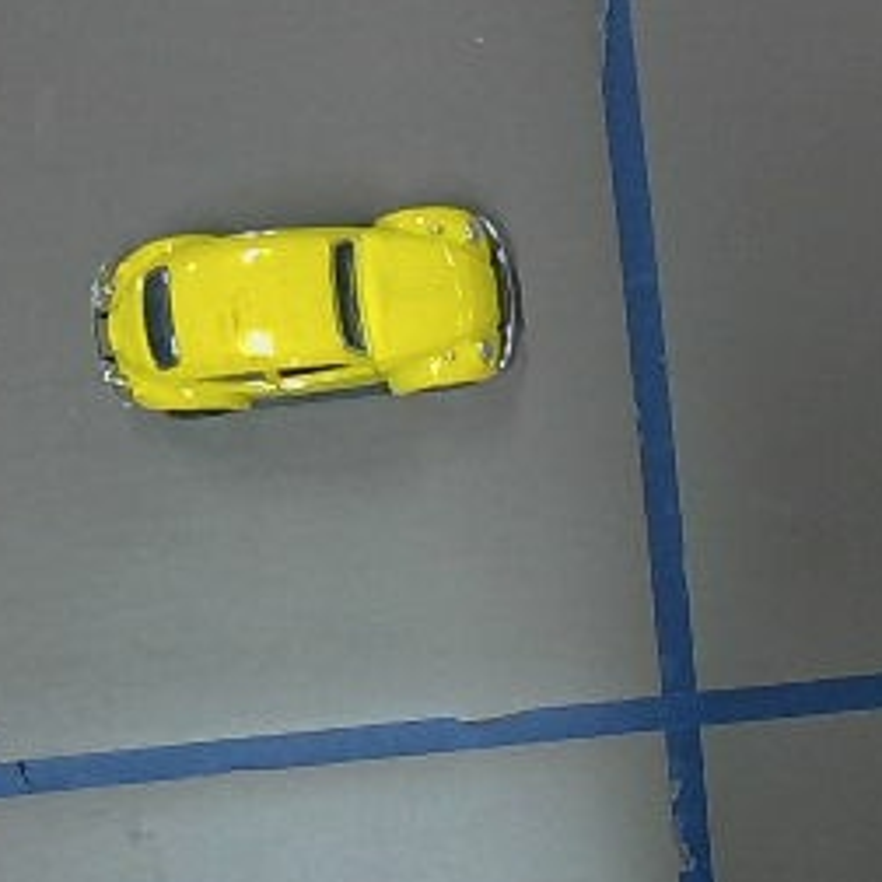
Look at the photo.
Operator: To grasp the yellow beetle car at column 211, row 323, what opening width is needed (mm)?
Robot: 44 mm
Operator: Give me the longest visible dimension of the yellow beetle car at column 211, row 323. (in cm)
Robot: 11.5 cm
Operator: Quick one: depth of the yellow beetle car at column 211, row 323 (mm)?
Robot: 426 mm
